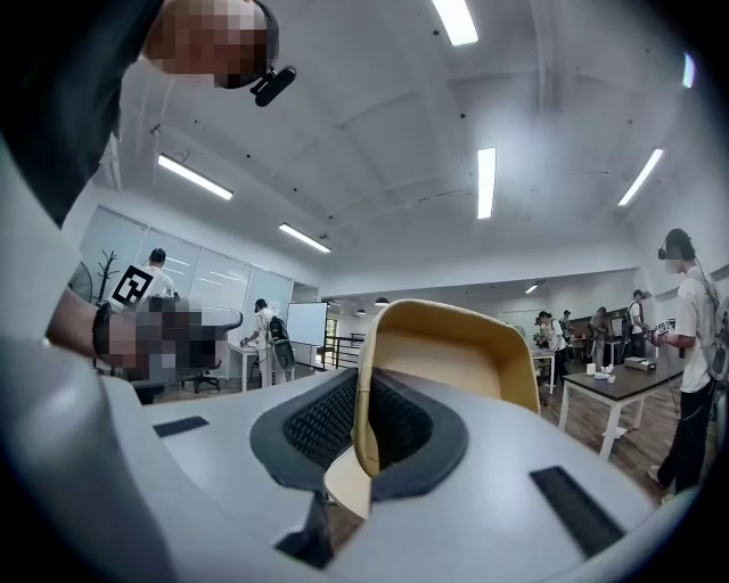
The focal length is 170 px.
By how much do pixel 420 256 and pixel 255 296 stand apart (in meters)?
3.911

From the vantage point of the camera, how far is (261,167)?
8.158 ft

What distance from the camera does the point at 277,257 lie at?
412.3 cm

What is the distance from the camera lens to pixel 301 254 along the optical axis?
15.436ft

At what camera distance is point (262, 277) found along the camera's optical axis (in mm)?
3741

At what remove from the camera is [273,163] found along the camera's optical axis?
2.441 metres

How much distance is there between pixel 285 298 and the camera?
4.188 m

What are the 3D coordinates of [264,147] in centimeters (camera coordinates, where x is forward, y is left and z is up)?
(211.1, 164.6, 229.3)

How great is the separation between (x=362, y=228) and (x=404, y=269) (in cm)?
151.8

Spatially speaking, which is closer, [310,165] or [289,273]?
[310,165]

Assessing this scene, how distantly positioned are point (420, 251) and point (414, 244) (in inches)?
10.39

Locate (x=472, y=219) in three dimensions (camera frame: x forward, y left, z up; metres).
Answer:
(3.392, -2.381, 1.557)

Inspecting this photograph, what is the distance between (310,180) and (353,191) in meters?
0.866

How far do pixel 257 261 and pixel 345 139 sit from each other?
3.170m

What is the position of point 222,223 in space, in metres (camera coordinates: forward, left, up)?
(3.004, 3.119, 1.407)

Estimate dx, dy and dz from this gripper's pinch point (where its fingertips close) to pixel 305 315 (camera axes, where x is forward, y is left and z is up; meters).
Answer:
(3.518, 1.304, -0.548)

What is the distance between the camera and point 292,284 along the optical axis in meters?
4.395

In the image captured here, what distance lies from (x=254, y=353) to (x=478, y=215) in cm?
411.2

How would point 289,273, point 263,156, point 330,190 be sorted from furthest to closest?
point 289,273 → point 330,190 → point 263,156

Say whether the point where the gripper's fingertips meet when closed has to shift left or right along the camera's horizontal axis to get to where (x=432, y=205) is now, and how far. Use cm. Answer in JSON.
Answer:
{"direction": "right", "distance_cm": 138.2}

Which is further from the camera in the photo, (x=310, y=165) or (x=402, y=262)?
(x=402, y=262)

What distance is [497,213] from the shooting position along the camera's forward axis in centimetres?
310.6

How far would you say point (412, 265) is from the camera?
155.41 inches

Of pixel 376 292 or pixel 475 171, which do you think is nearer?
pixel 475 171

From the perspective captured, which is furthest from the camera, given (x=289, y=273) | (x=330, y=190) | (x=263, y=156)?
(x=289, y=273)

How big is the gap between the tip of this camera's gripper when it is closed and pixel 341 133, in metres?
3.022

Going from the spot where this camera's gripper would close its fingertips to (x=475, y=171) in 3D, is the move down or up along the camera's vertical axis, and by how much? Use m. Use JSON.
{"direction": "up", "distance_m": 2.037}
